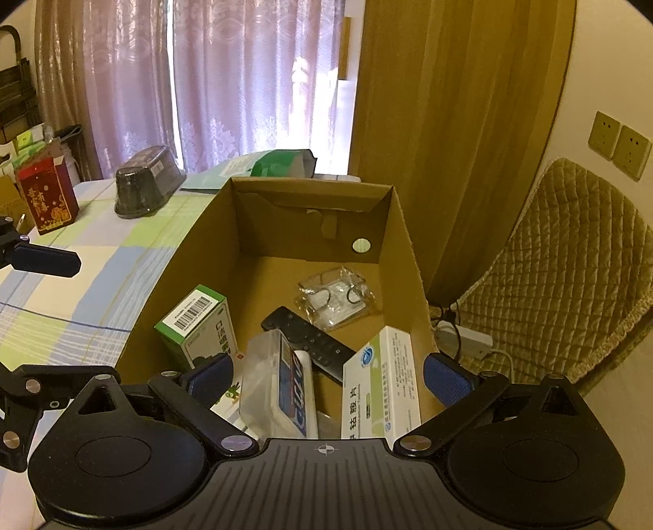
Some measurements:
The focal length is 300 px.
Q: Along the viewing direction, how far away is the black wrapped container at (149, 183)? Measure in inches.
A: roughly 19.9 in
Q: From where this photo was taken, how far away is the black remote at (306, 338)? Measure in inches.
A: roughly 12.9 in
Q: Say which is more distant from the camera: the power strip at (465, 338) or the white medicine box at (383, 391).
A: the power strip
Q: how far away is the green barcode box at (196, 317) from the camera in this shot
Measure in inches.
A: roughly 8.3 in
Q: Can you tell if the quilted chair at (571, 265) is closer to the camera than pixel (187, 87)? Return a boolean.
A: true
